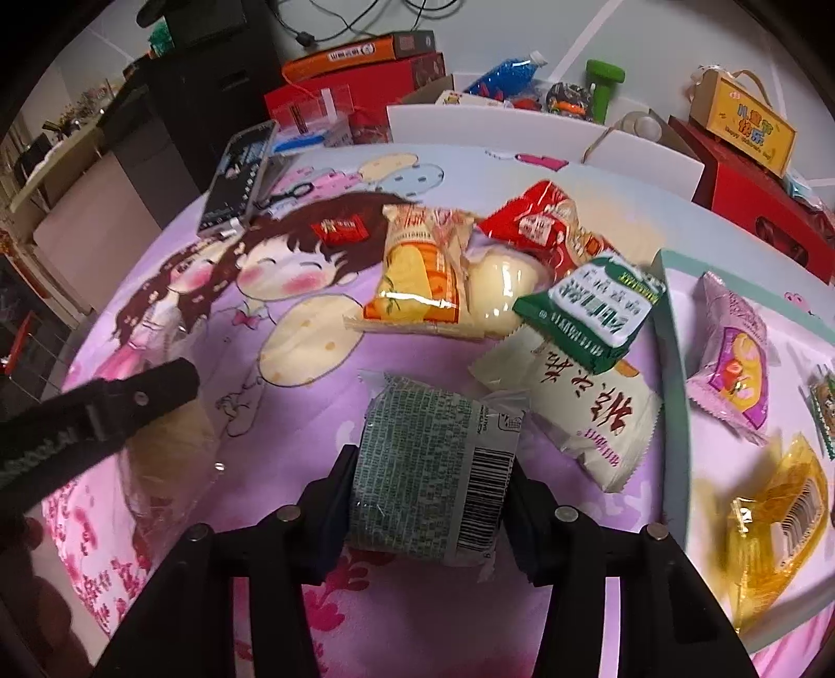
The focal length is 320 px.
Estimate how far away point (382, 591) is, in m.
0.112
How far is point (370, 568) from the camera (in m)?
0.117
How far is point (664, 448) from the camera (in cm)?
12.3
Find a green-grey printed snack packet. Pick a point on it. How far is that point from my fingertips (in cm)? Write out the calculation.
Where the fingertips would meet: pixel (425, 456), depth ≈ 12.9 cm
Green-grey printed snack packet: pixel (432, 463), depth ≈ 9.6 cm
Ahead = object depth − fingertip depth = 9.6 − 12.9 = -3.3 cm
Right of the fingertips ≈ 0.2 cm
Down from the fingertips ≈ -0.7 cm
Total distance = √(ahead² + right² + down²) = √((-3.3)² + 0.2² + (-0.7)²) = 3.4 cm
